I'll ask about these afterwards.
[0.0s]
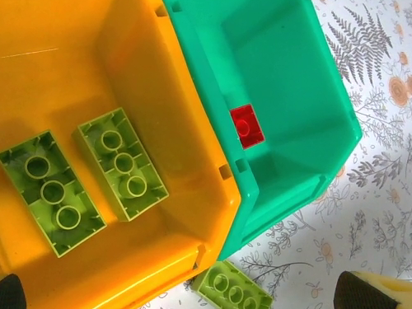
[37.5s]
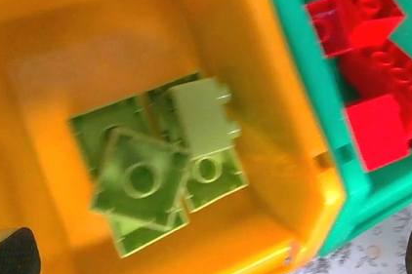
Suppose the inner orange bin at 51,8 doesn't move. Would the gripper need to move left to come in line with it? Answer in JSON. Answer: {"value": true}
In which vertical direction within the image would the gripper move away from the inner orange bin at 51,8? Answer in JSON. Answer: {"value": "down"}
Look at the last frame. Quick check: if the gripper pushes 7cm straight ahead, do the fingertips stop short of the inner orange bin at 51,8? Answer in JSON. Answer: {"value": true}
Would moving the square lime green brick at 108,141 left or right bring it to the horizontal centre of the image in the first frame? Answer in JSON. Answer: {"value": "right"}
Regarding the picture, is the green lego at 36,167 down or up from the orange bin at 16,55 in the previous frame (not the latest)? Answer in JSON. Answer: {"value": "down"}
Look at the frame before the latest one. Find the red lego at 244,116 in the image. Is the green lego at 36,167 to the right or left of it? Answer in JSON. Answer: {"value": "left"}
